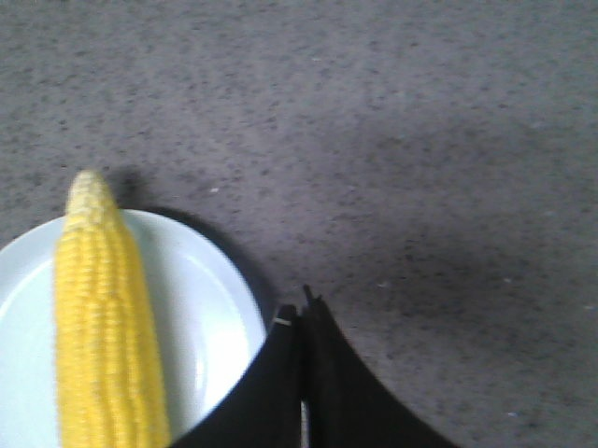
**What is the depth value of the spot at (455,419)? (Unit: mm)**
I'd say 248 mm.

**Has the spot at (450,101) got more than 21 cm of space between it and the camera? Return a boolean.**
True

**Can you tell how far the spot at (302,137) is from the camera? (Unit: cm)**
Approximately 27.8 cm.

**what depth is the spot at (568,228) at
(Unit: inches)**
It's about 10.2 in away.

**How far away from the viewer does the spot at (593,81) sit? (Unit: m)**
Around 0.272 m.

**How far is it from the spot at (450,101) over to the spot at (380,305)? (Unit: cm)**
Around 12.8 cm, point to point.

